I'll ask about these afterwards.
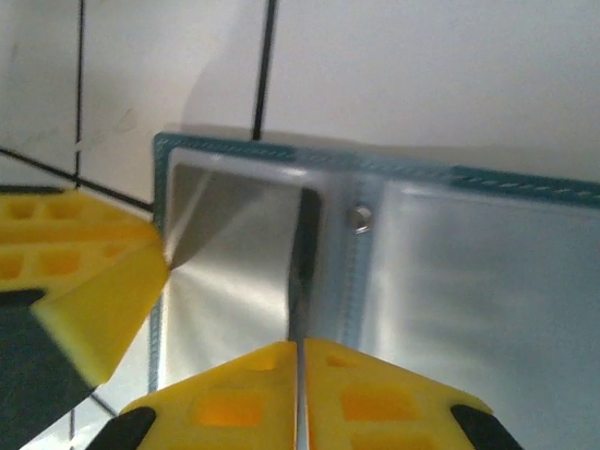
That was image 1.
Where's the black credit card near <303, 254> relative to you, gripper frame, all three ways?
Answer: Right by 2 millimeters, up by 8 millimeters, forward by 31 millimeters.
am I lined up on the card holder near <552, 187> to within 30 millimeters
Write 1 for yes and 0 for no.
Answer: 0
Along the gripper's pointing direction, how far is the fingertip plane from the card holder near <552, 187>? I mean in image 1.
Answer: 8 millimeters.
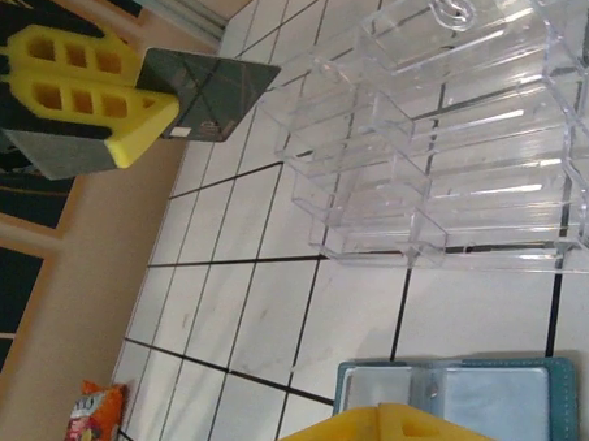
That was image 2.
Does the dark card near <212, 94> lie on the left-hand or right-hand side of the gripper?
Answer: Left.
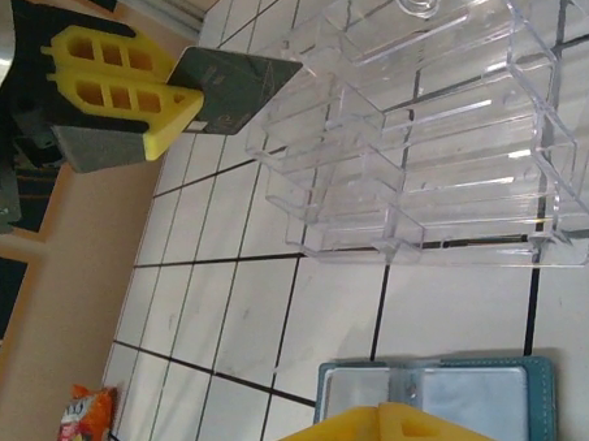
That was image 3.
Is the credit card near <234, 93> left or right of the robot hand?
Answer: Left.
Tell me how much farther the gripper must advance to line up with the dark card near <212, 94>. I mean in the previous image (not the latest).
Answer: 166 millimeters.
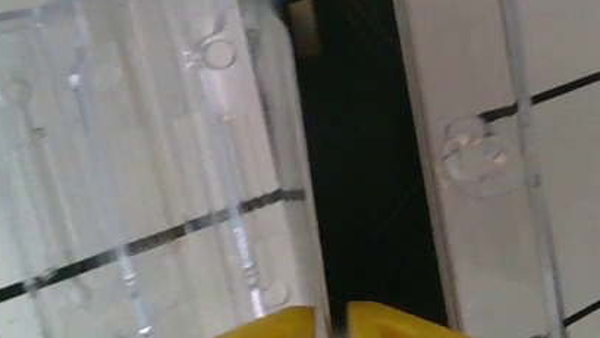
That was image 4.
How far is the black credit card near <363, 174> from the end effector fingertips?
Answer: 27 millimeters.
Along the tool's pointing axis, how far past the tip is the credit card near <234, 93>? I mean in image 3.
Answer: 187 millimeters.
